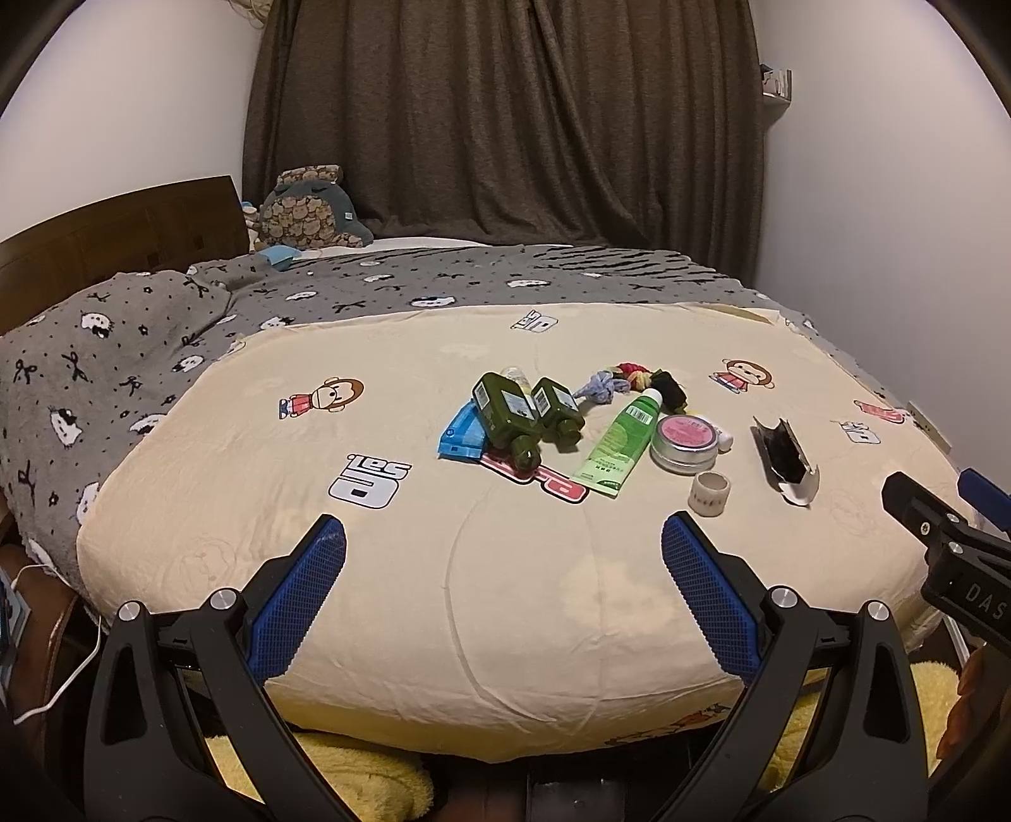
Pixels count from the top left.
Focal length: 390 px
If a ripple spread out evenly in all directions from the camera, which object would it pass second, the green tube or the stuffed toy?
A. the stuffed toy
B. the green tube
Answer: A. the stuffed toy
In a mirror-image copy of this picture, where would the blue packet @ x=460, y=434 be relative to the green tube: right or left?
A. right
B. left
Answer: A. right
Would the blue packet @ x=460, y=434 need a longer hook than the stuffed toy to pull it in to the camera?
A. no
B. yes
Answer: A. no
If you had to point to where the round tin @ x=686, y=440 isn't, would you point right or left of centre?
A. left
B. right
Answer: A. left
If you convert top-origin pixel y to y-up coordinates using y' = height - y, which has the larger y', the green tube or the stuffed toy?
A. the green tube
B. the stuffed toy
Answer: B. the stuffed toy
